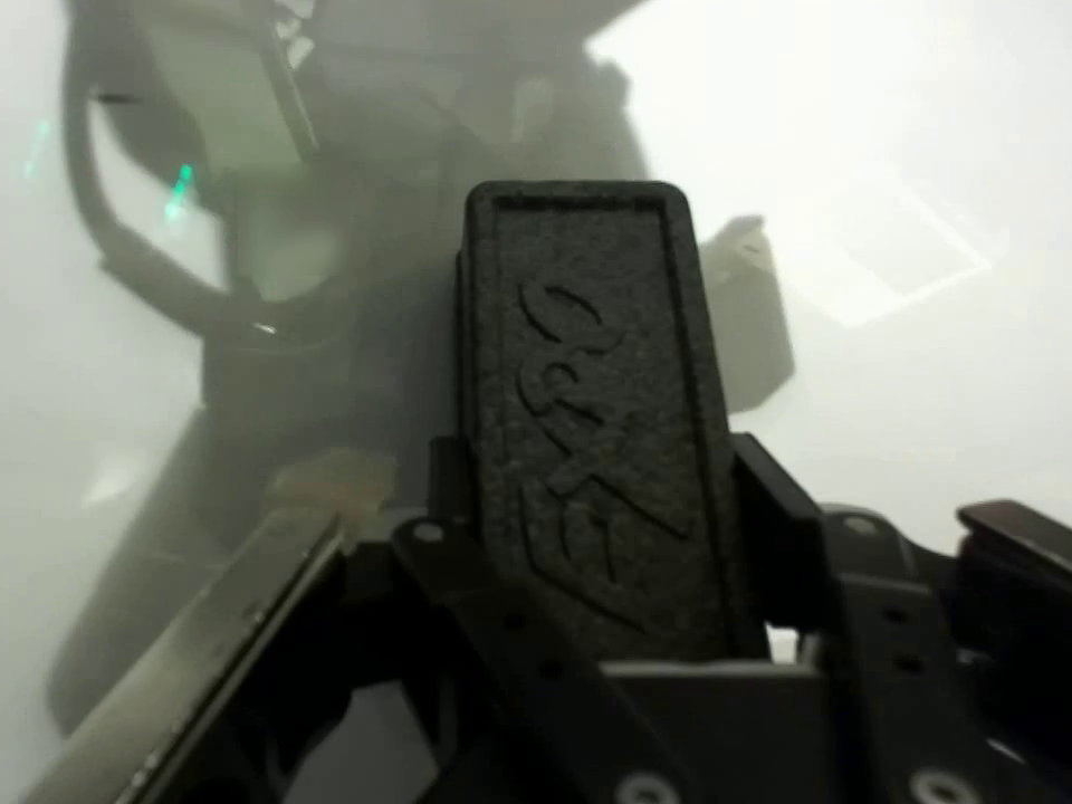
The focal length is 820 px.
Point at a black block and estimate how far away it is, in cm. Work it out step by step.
Position in the image: (590, 336)
Edge pixels: (470, 445), (725, 403)
Span in pixels = √((725 - 470)² + (445 - 403)²) = 258 px
True span ≈ 5.1 cm
Depth = focal length × true span / span in pixels = 820 × 5.1 / 258 = 16.2 cm
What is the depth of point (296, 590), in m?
0.107
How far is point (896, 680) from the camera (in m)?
0.085
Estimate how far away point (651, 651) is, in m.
0.137
